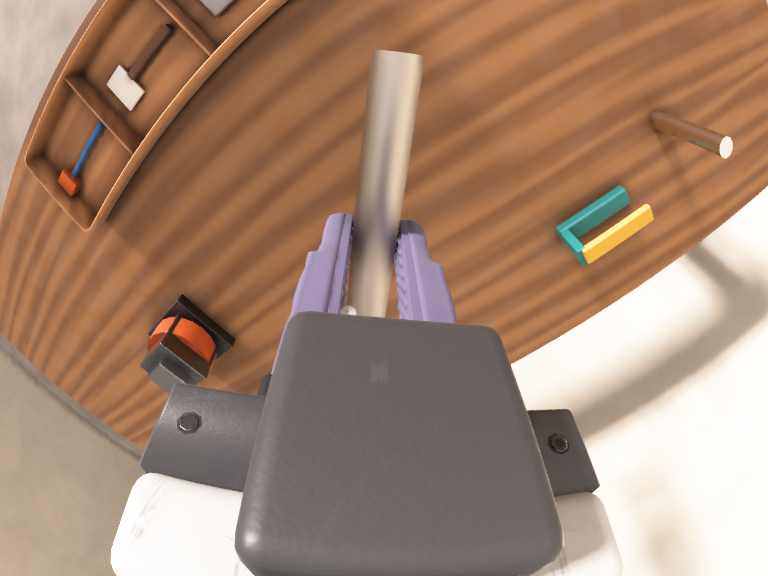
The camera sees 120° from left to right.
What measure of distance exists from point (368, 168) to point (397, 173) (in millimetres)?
11

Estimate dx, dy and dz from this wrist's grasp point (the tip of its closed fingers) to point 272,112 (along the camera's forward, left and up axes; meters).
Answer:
(0.121, 0.094, 0.129)

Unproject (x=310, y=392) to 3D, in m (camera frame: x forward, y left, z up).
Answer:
(0.039, 0.008, -0.011)

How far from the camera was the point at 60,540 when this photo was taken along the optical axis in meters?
1.23

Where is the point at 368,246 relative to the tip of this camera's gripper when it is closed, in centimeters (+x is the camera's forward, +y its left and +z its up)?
(-1.5, 0.2, -0.8)

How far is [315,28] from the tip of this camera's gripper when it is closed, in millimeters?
213

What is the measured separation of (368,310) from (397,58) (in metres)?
0.11

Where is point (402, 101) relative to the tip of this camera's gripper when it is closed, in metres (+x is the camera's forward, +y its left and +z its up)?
(-0.048, -0.011, 0.041)

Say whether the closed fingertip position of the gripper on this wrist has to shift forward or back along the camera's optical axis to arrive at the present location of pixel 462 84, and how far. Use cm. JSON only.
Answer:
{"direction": "forward", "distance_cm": 11.0}

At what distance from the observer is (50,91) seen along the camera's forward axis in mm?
242

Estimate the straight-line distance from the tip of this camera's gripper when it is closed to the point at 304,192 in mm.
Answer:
191

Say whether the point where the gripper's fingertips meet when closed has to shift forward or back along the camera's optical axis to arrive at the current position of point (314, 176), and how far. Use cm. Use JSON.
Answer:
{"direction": "forward", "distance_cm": 15.7}

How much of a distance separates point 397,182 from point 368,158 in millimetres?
15

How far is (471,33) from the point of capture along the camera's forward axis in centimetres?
25.1

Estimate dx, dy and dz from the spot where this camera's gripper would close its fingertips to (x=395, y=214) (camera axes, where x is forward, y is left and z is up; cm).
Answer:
(-2.1, -0.9, 0.5)

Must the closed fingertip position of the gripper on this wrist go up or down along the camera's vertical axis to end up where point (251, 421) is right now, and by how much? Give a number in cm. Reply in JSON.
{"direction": "down", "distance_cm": 4.8}

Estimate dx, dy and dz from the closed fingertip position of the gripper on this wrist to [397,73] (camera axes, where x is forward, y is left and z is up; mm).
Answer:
(-55, -9, 49)

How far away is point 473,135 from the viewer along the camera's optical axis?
0.30 metres

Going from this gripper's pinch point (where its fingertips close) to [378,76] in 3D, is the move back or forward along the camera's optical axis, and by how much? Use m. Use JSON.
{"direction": "back", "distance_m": 0.052}

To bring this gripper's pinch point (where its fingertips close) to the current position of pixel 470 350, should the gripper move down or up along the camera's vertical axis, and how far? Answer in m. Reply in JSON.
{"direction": "down", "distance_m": 0.033}
